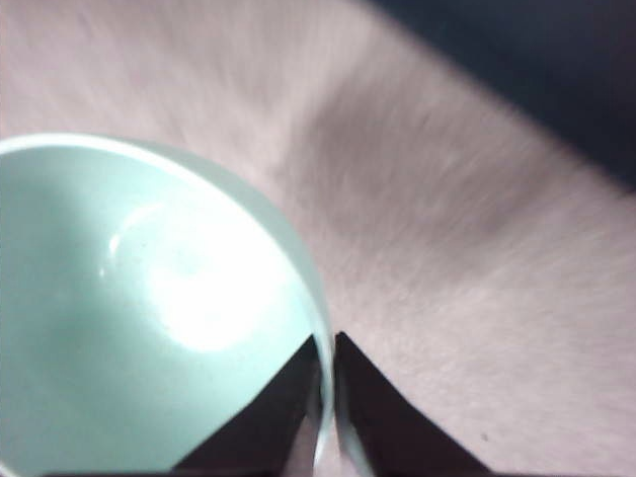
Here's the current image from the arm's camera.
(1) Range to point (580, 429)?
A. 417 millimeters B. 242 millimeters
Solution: B
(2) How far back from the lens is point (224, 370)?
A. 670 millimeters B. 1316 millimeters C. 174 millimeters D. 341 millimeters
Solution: C
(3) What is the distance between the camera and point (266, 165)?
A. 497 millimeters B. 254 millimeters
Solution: B
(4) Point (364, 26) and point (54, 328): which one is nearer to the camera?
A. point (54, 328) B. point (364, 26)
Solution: A
